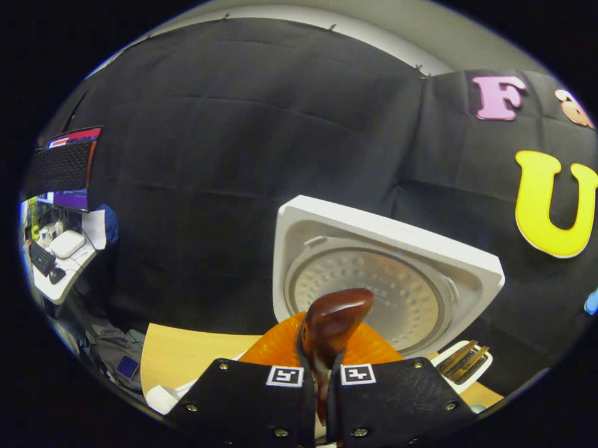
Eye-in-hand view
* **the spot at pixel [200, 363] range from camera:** 37.0 cm.
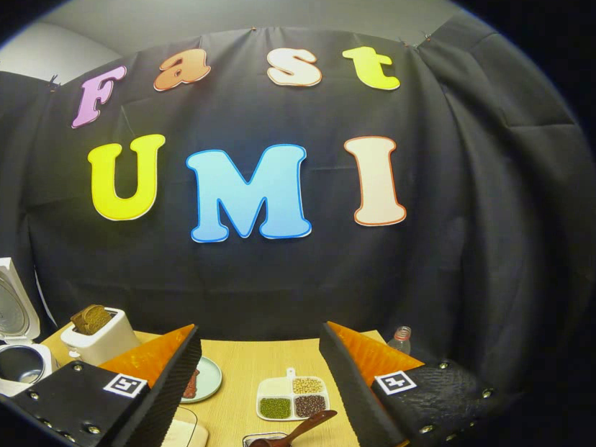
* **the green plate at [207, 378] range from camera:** 42.4 cm.
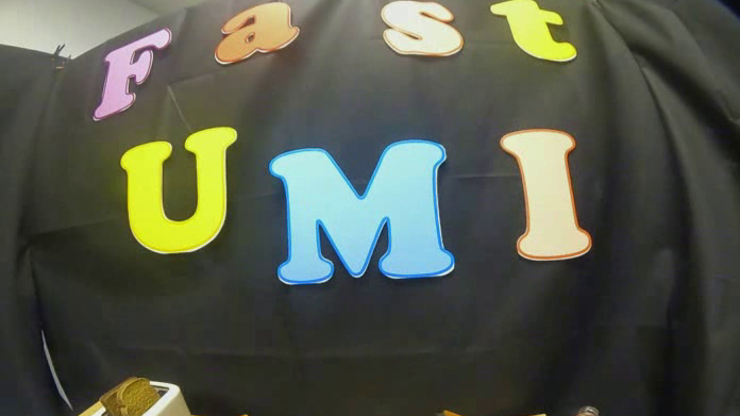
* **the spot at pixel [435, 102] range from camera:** 70.4 cm.
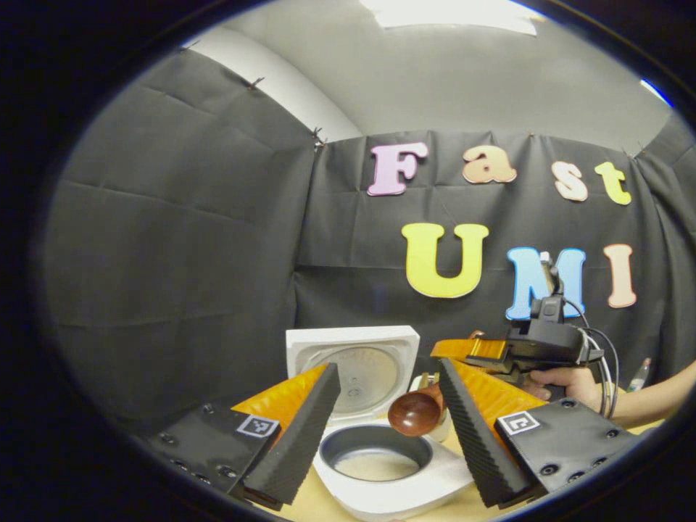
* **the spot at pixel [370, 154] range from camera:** 112.8 cm.
